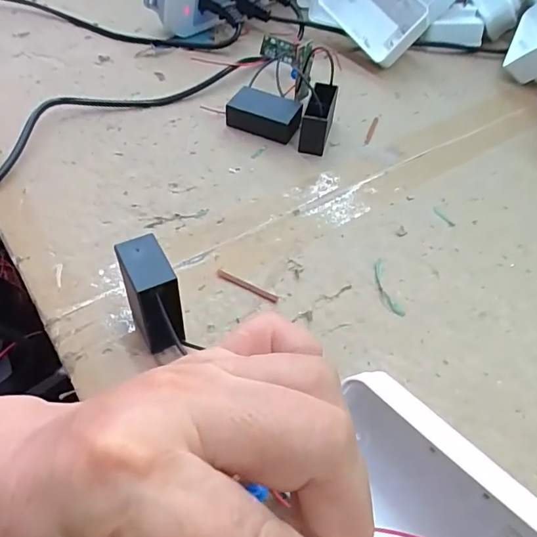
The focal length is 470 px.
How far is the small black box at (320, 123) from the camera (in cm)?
33.6
